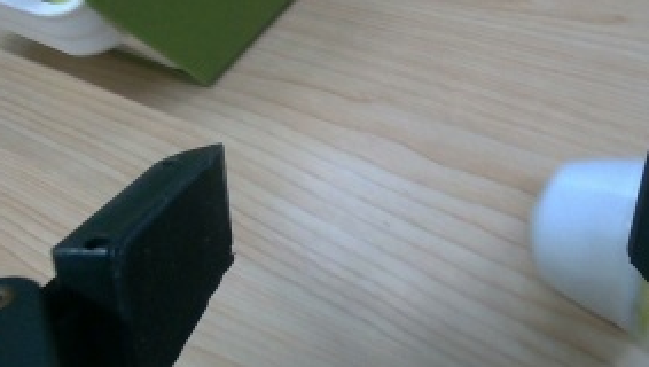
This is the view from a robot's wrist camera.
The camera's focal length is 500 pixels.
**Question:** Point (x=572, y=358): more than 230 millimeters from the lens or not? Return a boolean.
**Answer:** False

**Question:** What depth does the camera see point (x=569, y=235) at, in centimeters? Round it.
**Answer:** 12

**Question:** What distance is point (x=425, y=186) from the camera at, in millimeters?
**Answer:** 181

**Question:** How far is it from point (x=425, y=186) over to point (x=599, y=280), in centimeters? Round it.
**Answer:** 7

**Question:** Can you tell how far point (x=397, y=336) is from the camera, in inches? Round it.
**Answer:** 6

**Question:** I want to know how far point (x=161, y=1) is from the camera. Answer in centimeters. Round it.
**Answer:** 19

